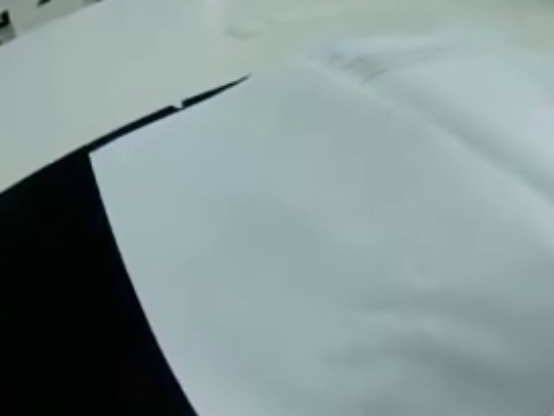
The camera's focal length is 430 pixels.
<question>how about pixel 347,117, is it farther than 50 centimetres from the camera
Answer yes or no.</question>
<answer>no</answer>
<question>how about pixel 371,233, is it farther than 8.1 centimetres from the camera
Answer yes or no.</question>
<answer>yes</answer>
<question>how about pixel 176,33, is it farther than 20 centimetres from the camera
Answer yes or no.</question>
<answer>yes</answer>
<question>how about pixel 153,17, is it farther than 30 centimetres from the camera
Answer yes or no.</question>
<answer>yes</answer>
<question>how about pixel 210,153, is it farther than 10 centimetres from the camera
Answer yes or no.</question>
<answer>yes</answer>
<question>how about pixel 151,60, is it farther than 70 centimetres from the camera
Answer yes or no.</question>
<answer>no</answer>
